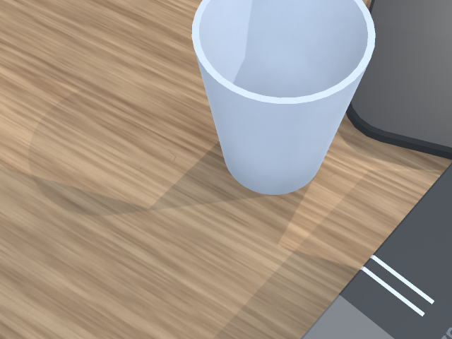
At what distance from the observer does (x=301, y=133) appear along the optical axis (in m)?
0.279

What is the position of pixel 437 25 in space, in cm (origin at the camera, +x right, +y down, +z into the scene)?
(12.4, -8.5, 38.6)

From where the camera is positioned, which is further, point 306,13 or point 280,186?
point 280,186

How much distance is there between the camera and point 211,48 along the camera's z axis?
298 millimetres

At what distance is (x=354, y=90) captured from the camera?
10.81 inches

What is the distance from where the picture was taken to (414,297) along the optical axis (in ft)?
0.814

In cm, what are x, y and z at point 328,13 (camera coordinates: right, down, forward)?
(4.7, -7.1, 29.9)

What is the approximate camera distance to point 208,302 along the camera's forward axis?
31.4 cm

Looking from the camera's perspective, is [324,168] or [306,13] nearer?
[306,13]

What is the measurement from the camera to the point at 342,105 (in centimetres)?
27.6

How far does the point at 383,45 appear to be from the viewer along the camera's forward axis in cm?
37.9

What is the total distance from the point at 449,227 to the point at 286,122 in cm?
7.7

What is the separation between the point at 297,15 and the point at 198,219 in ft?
0.368

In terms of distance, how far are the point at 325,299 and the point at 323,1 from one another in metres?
0.139

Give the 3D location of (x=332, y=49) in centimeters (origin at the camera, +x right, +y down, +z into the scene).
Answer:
(5.0, -5.7, 31.0)

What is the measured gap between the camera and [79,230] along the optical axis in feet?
1.097

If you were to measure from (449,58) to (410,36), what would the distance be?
0.026m

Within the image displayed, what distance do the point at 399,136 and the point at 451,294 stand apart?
120mm

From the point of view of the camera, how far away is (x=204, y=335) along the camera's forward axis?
1.004 ft

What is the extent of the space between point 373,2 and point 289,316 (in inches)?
7.90

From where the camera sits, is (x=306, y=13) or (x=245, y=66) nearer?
(x=306, y=13)
